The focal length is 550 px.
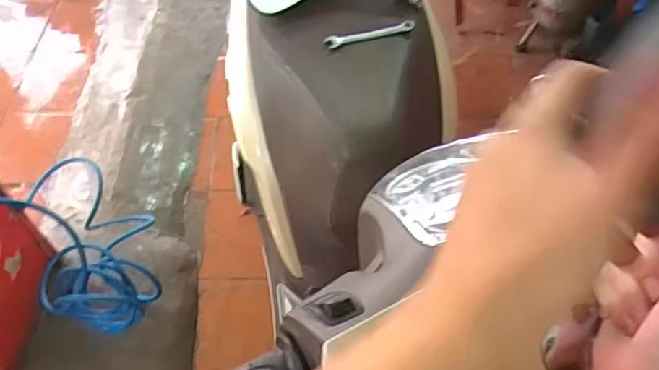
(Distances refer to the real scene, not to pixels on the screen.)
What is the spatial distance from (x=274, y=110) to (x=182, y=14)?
1.488 m

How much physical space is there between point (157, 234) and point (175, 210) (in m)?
0.143

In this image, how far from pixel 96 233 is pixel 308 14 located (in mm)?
942

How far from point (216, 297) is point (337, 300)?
119.8cm

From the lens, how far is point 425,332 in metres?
0.212

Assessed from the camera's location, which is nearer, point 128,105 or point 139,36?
point 128,105

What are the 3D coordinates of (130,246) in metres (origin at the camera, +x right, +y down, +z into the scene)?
(-0.557, 0.173, 1.546)

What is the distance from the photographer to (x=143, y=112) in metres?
1.809

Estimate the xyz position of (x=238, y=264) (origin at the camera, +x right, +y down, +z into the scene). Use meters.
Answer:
(-0.274, 0.241, 1.669)

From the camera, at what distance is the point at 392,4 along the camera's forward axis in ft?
3.249

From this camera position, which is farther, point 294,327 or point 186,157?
point 186,157

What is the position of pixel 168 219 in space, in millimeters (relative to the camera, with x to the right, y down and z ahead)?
(-495, 106, 1705)

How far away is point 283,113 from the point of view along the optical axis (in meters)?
0.932

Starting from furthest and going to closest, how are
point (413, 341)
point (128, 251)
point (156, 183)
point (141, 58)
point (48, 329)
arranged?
1. point (141, 58)
2. point (156, 183)
3. point (128, 251)
4. point (48, 329)
5. point (413, 341)

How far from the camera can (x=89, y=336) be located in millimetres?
1454

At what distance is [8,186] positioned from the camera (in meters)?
1.714

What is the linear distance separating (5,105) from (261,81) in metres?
1.364

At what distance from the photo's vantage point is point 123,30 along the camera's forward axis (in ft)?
6.951

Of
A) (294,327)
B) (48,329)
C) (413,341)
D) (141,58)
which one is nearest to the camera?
(413,341)

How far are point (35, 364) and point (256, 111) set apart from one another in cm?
90.7

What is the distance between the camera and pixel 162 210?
1699 mm

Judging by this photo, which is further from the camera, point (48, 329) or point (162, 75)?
point (162, 75)

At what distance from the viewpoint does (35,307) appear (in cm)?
136.5
